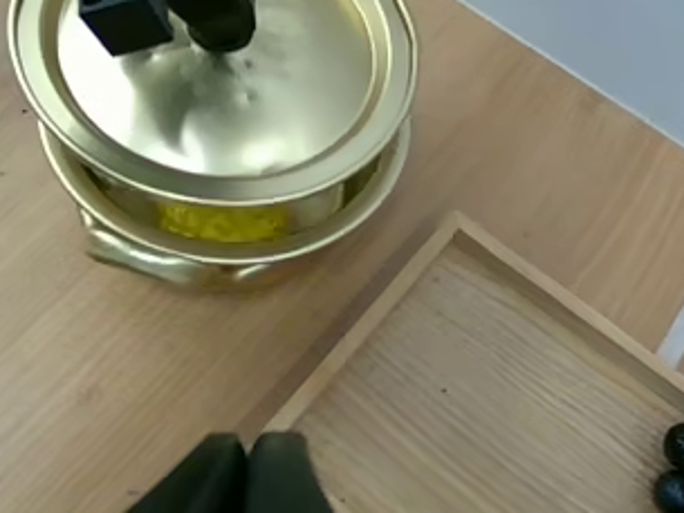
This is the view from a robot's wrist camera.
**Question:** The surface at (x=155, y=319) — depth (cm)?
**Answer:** 41.2 centimetres

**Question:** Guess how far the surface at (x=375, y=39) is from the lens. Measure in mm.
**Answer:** 379 millimetres

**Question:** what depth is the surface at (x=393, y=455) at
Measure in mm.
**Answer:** 389 millimetres

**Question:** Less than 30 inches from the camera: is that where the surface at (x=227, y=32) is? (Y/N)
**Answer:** Y

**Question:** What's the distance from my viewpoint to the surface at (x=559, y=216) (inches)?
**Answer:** 18.6 inches

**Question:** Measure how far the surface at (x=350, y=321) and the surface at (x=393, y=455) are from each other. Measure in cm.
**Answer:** 7.1 centimetres

